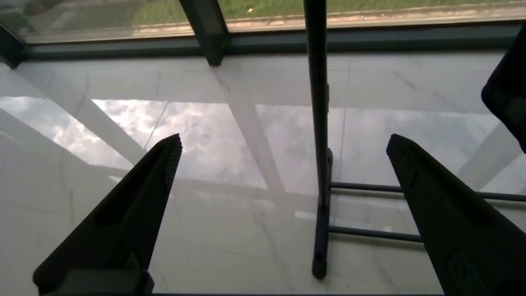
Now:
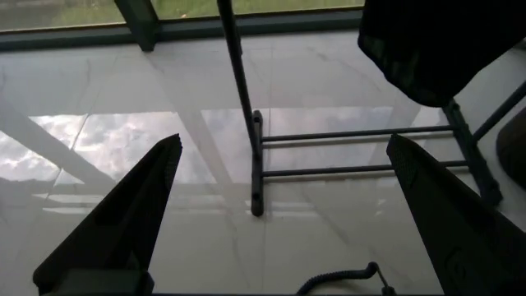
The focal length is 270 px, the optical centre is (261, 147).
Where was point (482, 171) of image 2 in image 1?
out of view
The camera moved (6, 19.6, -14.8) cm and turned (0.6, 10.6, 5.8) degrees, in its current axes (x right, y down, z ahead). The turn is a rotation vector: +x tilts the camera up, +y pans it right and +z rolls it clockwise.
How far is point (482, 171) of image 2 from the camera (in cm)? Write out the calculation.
In image 1: out of view, so can't triangulate
Depth ≈ 80.1 cm
